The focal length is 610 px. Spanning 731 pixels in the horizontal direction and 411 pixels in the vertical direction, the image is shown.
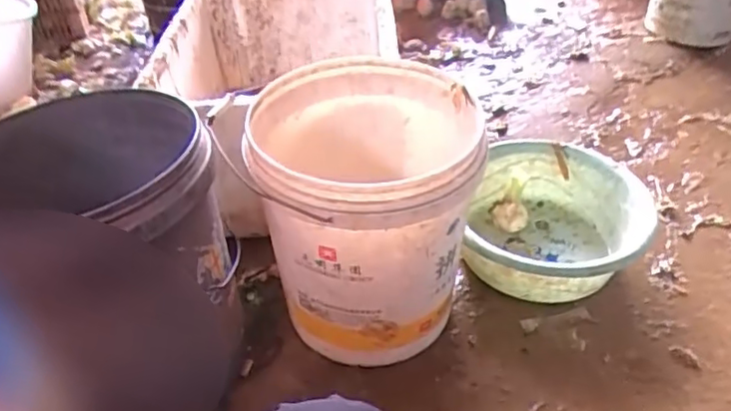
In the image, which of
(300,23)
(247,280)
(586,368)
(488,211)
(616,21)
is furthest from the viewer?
(616,21)

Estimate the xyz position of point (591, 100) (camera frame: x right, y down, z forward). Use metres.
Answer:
(0.555, -0.259, 1.502)

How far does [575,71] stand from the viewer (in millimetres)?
1579

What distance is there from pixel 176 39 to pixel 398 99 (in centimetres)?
60.3

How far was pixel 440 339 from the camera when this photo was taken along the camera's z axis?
3.100 ft

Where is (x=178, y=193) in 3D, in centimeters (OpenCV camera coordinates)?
(-20.1, -1.3, 65.7)

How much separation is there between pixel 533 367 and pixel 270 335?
410mm

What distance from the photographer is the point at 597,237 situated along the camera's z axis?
110.9cm

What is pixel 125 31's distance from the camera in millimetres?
2052

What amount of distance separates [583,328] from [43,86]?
155.5 cm

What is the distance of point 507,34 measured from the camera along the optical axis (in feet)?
5.877

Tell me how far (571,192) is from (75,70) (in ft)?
4.693

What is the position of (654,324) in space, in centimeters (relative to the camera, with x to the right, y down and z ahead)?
(45.7, 18.9, 96.8)

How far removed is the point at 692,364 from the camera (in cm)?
90.8

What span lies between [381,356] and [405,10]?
1412 mm

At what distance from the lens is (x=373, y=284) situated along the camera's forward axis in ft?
2.570

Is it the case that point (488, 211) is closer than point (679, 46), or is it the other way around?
point (488, 211)

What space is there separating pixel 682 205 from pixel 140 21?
178.3 centimetres

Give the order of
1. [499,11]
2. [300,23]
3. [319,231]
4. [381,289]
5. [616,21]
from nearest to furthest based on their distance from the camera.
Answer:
[319,231]
[381,289]
[300,23]
[616,21]
[499,11]

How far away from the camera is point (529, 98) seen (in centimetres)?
150.8

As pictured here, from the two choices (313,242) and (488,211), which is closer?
(313,242)

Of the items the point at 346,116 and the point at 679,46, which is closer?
the point at 346,116

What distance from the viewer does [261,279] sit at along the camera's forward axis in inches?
41.02
